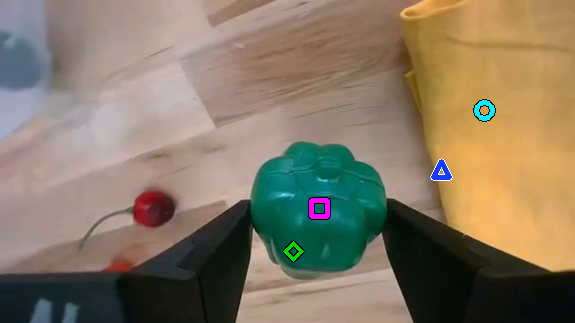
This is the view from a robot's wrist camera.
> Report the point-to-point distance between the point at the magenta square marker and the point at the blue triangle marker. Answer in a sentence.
As the crow flies, the point at the magenta square marker to the point at the blue triangle marker is 3.2 inches.
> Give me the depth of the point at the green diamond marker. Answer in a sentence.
Relative to the camera, the point at the green diamond marker sits at a depth of 3.5 inches.
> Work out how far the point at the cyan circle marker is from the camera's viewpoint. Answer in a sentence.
In this image, the depth of the point at the cyan circle marker is roughly 4.8 inches.
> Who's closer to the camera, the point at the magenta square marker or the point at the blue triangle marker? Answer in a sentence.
In the depth comparison of the point at the magenta square marker and the point at the blue triangle marker, the closer one is the point at the magenta square marker.
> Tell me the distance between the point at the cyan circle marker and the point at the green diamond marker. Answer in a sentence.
The vector from the point at the cyan circle marker to the point at the green diamond marker has a length of 3.9 inches.
